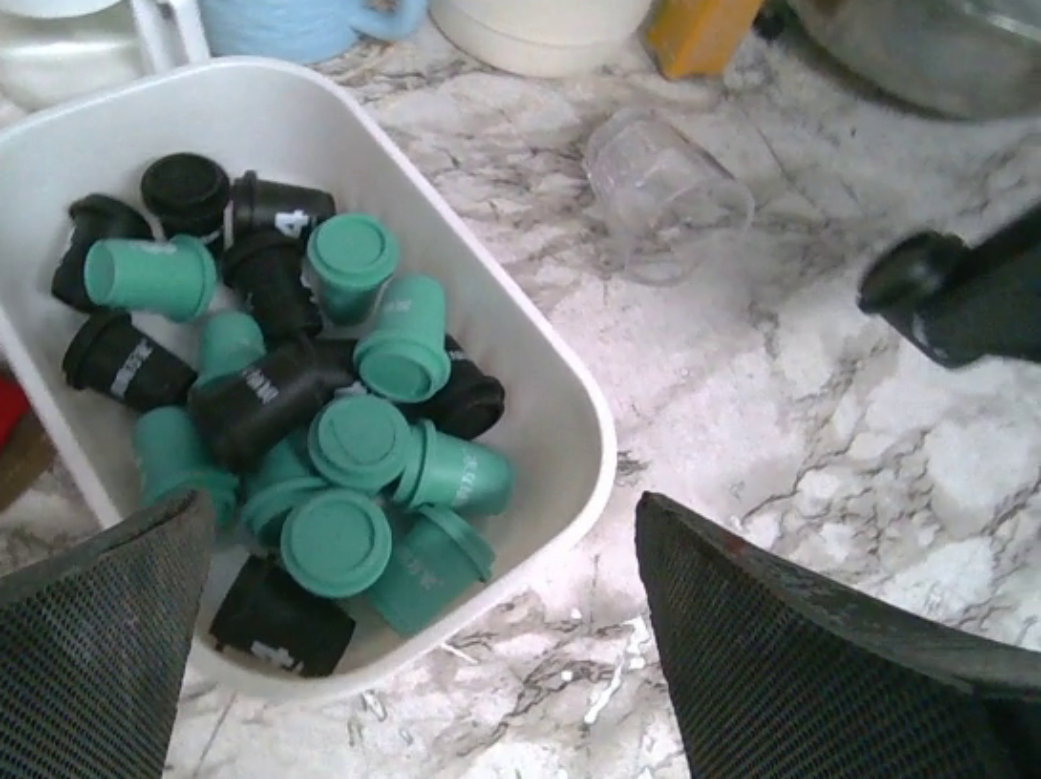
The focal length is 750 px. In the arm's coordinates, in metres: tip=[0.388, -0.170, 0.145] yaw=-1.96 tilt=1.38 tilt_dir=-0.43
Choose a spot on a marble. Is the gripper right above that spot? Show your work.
Marble: at (770, 405)
Spot straight below the gripper: (352, 635)
Gap right in the picture ≈ 0.193 m
Gap up in the picture ≈ 0.116 m
Picture right, in the arm's axes = (cos(yaw), sin(yaw)) = (cos(-1.96), sin(-1.96)) = (-0.379, -0.925)
Picture up, in the arm's axes = (-sin(yaw), cos(yaw)) = (0.925, -0.379)
Move = gap right × picture right + gap up × picture up = 0.193 × (-0.379, -0.925) + 0.116 × (0.925, -0.379) = (0.034, -0.222) m
Target = tip + move = (0.388, -0.170) + (0.034, -0.222) = (0.422, -0.392) m
Length of the move = √(0.034² + (-0.222)²) = 0.225 m
Lined up (within 0.02 m)? 0.225 ≥ 0.02, so no
